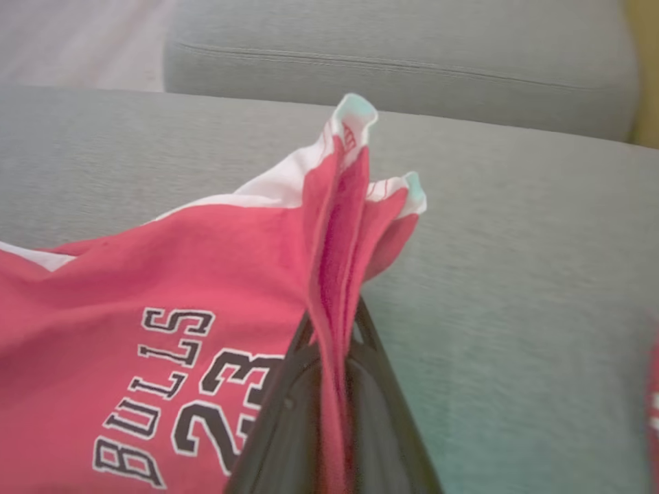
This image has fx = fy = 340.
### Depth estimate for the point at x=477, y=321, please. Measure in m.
0.159 metres.

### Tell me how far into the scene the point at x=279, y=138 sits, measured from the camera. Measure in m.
0.243 metres.

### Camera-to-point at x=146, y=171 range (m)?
0.228 metres.

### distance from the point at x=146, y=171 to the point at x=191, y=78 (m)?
0.241 metres.

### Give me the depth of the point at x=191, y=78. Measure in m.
0.413 metres.

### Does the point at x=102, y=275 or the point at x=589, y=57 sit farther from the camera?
The point at x=589, y=57.

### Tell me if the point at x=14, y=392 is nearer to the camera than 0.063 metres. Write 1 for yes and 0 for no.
0

